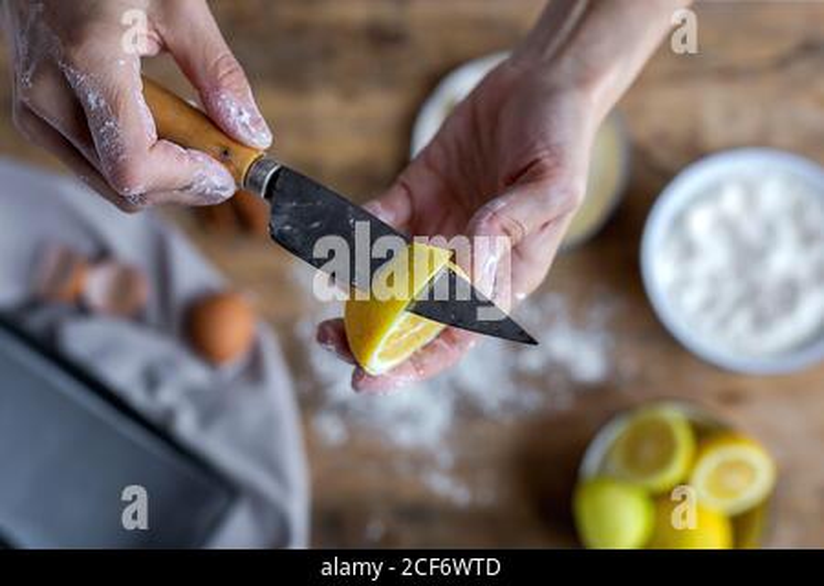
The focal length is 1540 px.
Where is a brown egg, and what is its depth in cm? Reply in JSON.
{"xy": [220, 326], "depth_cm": 100.7}
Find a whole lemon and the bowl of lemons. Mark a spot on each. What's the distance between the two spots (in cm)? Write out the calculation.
Whole lemon: at (612, 515), depth ≈ 94.6 cm
Bowl of lemons: at (672, 482), depth ≈ 96.1 cm
Difference in the image plane ≈ 4.4 cm
Depth difference = 96.1 - 94.6 = 1.5 cm
Straight-line distance = √(difference in the image plane² + depth difference²) = √(4.4² + 1.5²) = 4.6 cm
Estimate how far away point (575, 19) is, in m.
0.904
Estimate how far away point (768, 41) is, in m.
1.053
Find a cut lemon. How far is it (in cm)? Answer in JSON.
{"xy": [390, 314], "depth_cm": 76.7}
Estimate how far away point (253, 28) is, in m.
1.073
